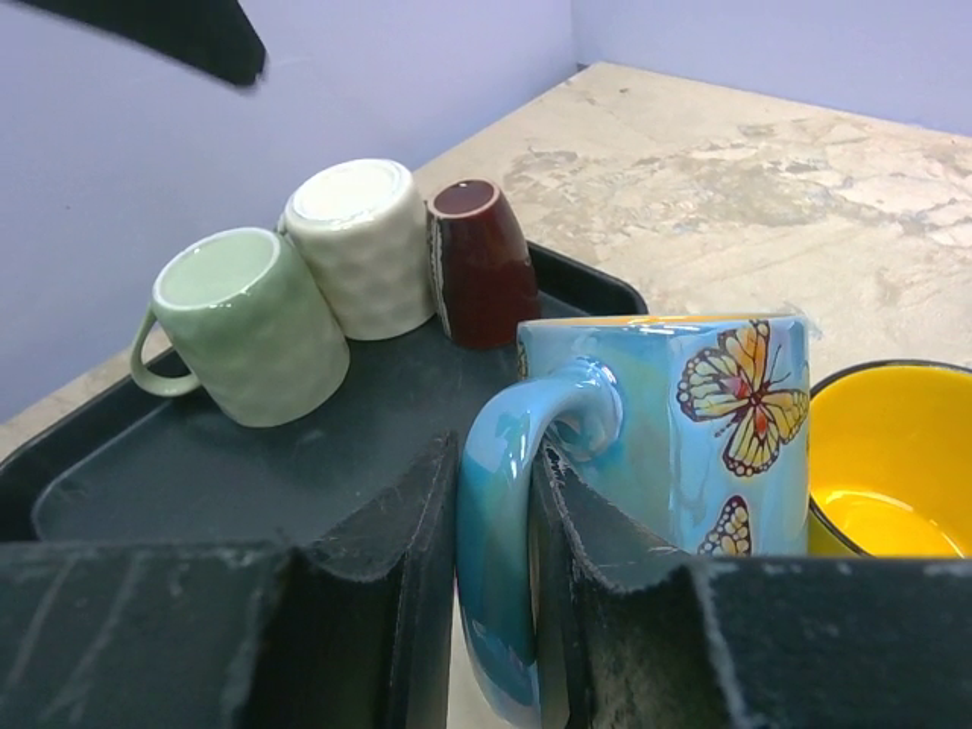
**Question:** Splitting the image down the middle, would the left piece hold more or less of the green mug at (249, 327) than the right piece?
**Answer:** more

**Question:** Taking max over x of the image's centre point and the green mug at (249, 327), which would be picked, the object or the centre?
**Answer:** the centre

